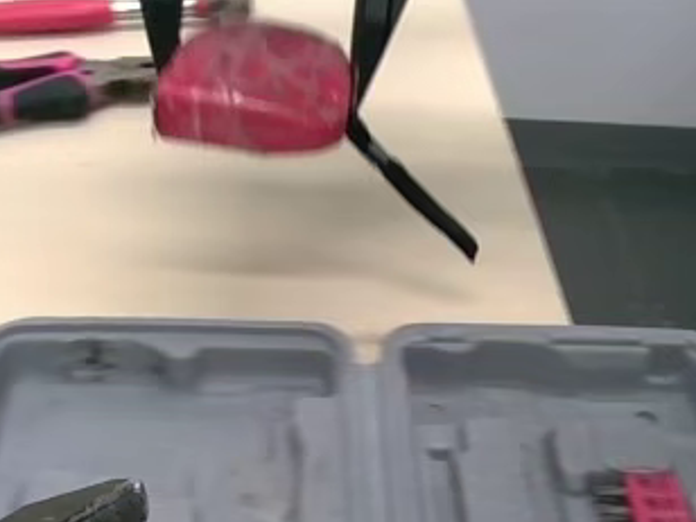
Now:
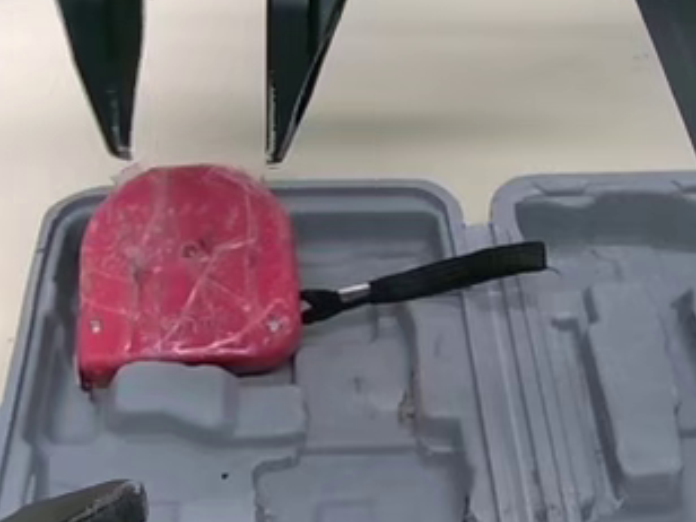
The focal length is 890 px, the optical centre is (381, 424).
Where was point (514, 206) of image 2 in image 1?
[401, 350]
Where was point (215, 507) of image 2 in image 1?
out of view
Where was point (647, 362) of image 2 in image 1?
[507, 489]
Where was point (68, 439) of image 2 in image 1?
out of view
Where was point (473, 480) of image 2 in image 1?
out of view
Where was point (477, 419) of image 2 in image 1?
out of view
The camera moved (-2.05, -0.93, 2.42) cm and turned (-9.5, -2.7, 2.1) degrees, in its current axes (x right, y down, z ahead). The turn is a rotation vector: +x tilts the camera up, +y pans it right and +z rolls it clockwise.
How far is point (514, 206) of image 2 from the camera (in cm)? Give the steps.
Same point in image 1: (401, 350)
Lens distortion: small
With the camera's turn undone = (401, 350) rotated by (9.5, 2.7, -2.1) degrees = (439, 196)
Parallax in x = 439 - 514 = -75 px
Pixels from centre = 439 - 381 = 58 px
Depth = (focal length * move right - pixels from centre * move ahead) / parallax = (890 * (-2.05) - 58 * 2.42) / (-75) = (-1824.5 - 140.36) / (-75) = -1964.86 / (-75) = 26.2 cm
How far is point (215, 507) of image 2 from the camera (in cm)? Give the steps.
Same point in image 1: out of view, so can't triangulate
Depth by eye: about 21.0 cm
